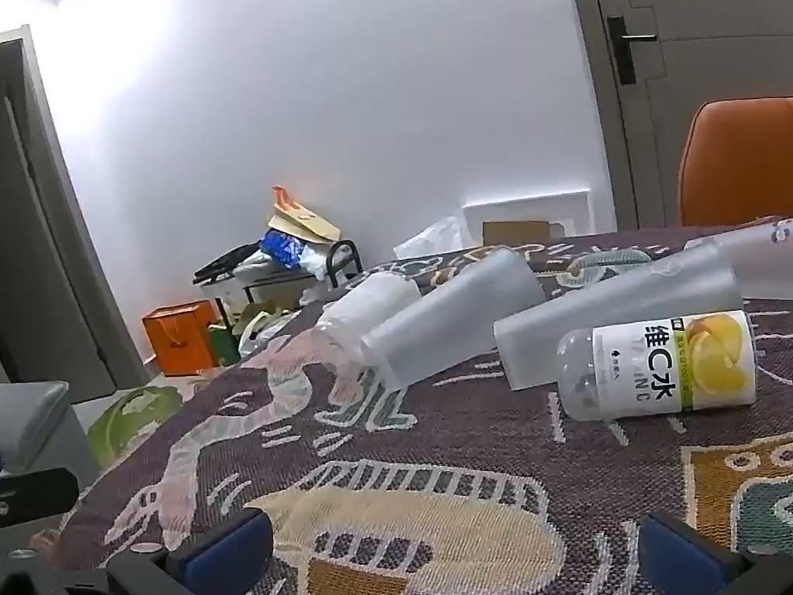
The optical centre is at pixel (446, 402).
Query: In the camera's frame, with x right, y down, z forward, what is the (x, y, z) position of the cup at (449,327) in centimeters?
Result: [-0.1, -4.2, 47.8]
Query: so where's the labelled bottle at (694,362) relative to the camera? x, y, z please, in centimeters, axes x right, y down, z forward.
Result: [14.7, -0.9, 32.7]
